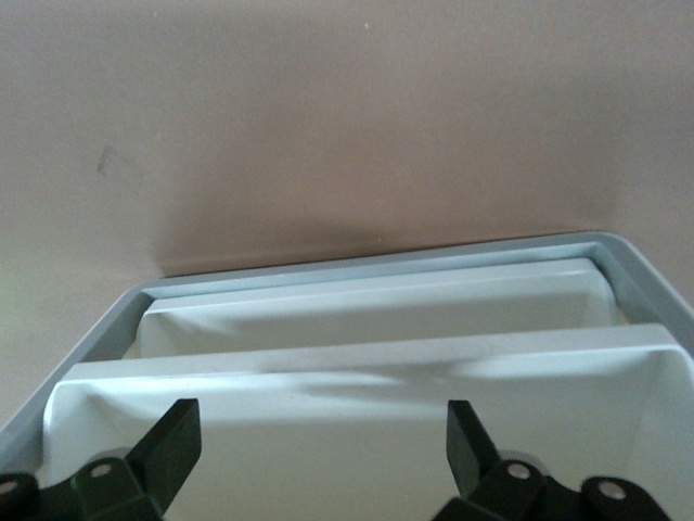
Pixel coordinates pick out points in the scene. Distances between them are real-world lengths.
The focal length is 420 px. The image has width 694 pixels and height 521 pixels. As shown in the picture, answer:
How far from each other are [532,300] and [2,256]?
0.332 metres

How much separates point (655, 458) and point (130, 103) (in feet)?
0.925

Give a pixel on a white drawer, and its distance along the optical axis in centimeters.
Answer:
(358, 369), 16.2 centimeters

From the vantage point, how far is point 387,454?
0.630ft

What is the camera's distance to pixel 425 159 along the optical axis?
0.205m

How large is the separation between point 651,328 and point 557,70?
110mm

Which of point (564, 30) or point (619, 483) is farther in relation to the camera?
point (564, 30)

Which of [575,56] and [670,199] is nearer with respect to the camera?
[575,56]

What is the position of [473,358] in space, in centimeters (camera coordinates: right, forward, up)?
(4.5, 15.4, -3.4)

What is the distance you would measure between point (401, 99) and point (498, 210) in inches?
2.96

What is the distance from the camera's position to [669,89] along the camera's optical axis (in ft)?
0.575

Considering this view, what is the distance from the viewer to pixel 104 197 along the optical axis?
0.240 metres

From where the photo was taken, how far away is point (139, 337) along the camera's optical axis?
238 millimetres

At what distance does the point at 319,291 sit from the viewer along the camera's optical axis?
0.236 meters

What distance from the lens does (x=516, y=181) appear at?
0.677 ft

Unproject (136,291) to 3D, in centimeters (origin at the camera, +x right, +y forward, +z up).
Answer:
(-13.1, 25.6, -1.6)

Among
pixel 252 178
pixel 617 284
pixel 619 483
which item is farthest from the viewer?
pixel 252 178

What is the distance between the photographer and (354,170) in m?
0.213
